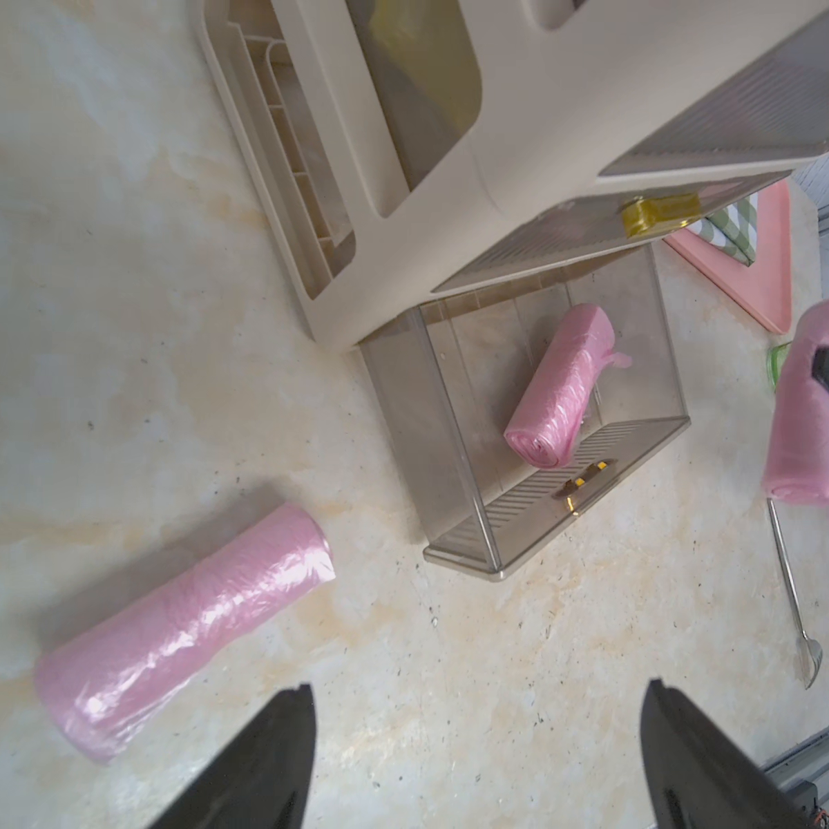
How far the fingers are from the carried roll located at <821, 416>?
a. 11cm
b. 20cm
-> b. 20cm
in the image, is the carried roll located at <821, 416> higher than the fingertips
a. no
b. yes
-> b. yes
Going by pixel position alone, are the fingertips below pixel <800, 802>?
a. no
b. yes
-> a. no
